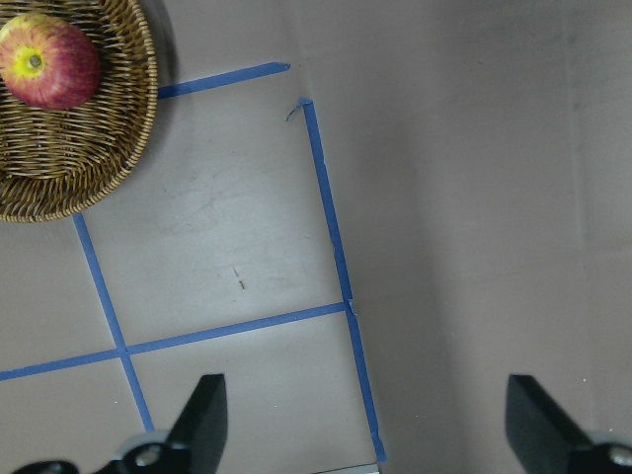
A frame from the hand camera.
Range to pixel x=120, y=96?
412 millimeters
Estimate the distance from the camera to pixel x=281, y=33.
406 millimeters
Which is further into the scene, pixel x=425, y=442 or pixel x=513, y=442?
pixel x=425, y=442
